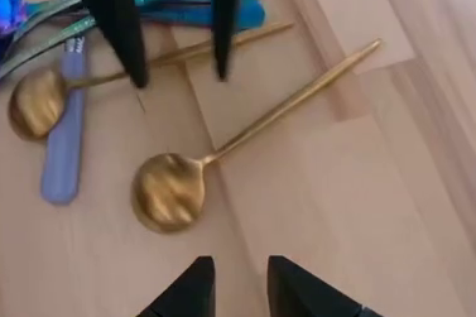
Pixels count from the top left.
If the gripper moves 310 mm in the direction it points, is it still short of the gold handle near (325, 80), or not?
No
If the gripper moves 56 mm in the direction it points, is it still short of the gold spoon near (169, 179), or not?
Yes
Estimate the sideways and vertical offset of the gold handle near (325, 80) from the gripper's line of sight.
56 mm right; 38 mm up
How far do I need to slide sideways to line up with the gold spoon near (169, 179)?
31 mm left
